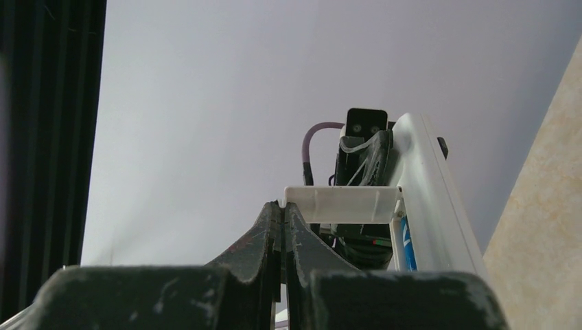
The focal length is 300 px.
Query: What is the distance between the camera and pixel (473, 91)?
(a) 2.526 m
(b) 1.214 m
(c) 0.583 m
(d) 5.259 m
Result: c
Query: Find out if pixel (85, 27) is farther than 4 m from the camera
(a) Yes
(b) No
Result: b
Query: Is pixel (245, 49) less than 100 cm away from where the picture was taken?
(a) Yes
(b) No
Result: a
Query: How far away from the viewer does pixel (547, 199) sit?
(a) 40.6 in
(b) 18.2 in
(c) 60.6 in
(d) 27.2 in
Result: b
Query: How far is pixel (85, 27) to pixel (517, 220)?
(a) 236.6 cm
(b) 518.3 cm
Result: a
